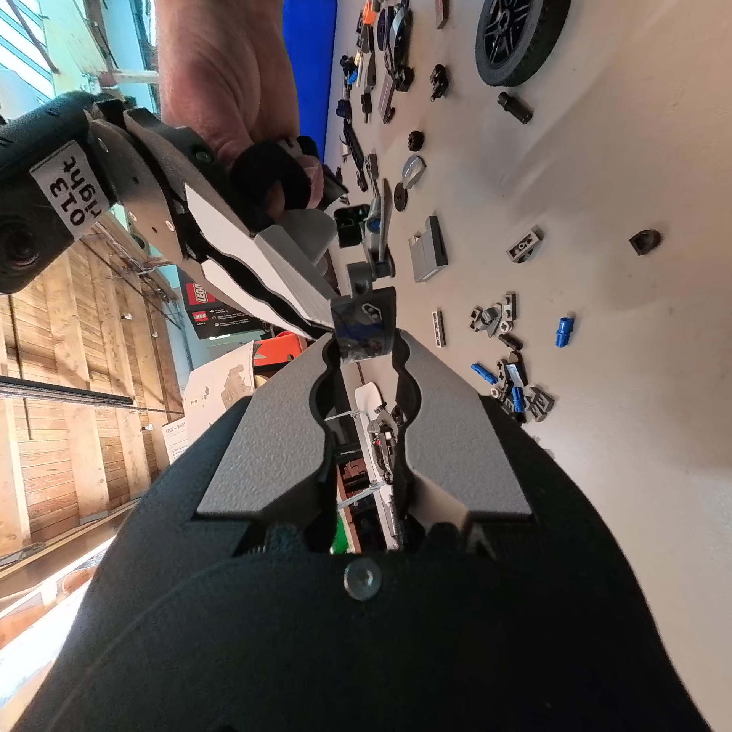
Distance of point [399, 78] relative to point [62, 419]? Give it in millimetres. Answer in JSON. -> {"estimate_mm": 5251}
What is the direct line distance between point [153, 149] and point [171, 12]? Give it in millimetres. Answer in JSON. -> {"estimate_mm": 70}
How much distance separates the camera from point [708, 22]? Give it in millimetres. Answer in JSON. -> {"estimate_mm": 93}
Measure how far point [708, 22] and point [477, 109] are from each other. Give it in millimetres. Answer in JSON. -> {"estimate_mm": 108}
